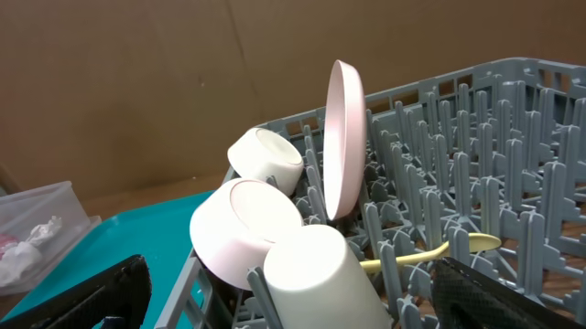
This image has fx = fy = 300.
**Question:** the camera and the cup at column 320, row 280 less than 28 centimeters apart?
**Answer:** Yes

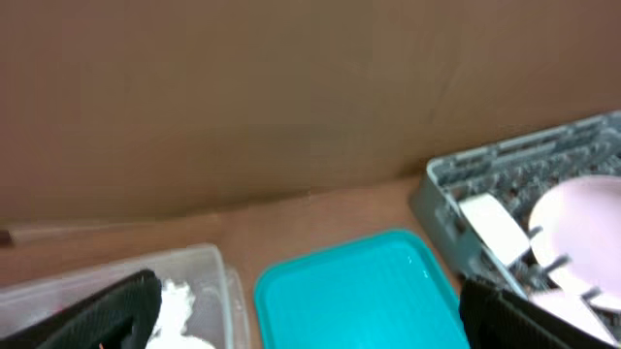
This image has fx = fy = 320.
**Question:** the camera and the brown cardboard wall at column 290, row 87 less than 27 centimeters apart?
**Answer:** No

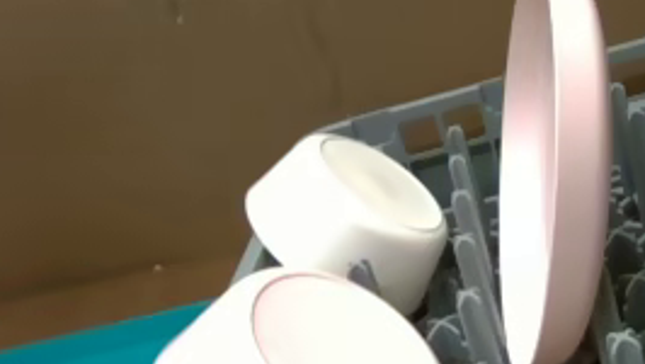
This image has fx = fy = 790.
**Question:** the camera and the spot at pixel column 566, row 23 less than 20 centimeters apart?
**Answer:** No

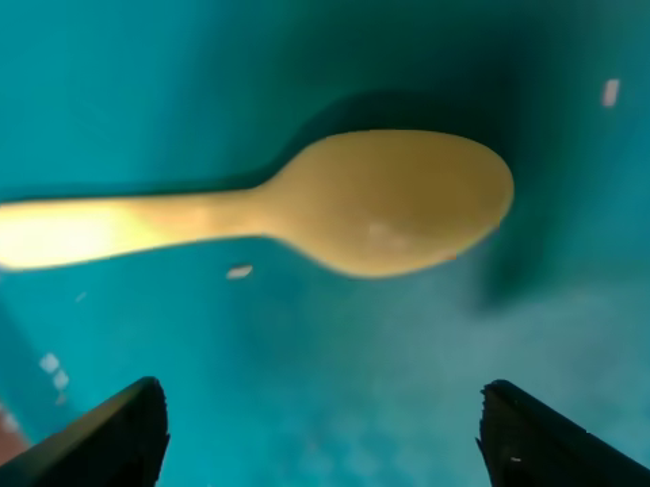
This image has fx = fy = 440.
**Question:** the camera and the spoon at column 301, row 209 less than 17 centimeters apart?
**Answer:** Yes

